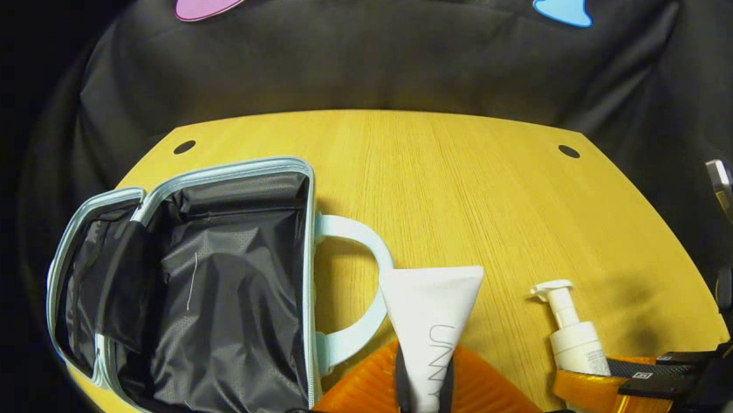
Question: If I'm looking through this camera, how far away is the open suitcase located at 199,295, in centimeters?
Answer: Depth: 24.8 centimeters.

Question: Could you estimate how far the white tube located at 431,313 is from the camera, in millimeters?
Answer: It's 120 millimeters away.

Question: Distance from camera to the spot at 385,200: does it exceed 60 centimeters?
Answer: Nope

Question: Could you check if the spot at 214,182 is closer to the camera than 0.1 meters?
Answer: Nope

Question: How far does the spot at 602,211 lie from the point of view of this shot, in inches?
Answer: It's roughly 13.2 inches from the lens.

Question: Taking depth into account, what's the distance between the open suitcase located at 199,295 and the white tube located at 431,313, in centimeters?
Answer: It's about 25.3 centimeters.

